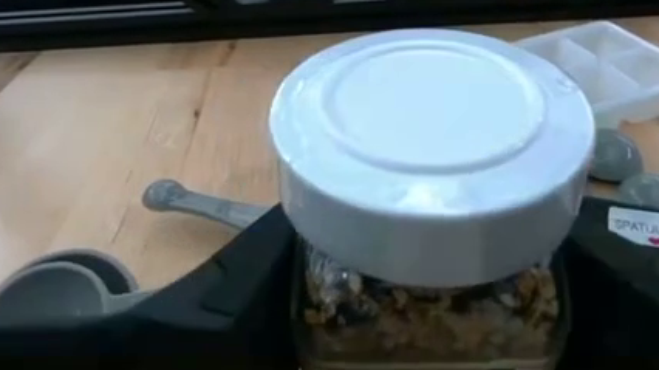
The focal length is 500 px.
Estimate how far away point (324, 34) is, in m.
0.32
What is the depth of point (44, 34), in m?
0.33
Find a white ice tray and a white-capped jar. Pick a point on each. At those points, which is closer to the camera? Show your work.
White ice tray: pixel (633, 78), depth ≈ 22.7 cm
White-capped jar: pixel (433, 124), depth ≈ 6.9 cm
Comparison: 6.9 < 22.7
Closer to the camera: white-capped jar
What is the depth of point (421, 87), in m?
0.08
